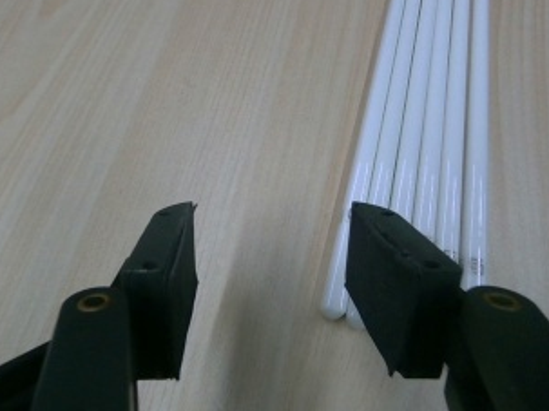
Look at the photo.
**Need the farther of point 316,152 and point 220,404 from the camera.**
Point 316,152

**Could you estimate how far point 240,348 is from the camera?**
124 millimetres

**Between point 214,399 and point 209,243, what's the distance?**
50 millimetres

**Tell me: point 214,399 or point 292,69, which is nearer the camera?**
Point 214,399

**Estimate how far from the lens point 111,113 is.**
159 millimetres

**Tell me how far into the scene point 209,243 sits, measured from the camera.**
137 millimetres

**Point 316,152 to point 292,69, how far?**
41 millimetres

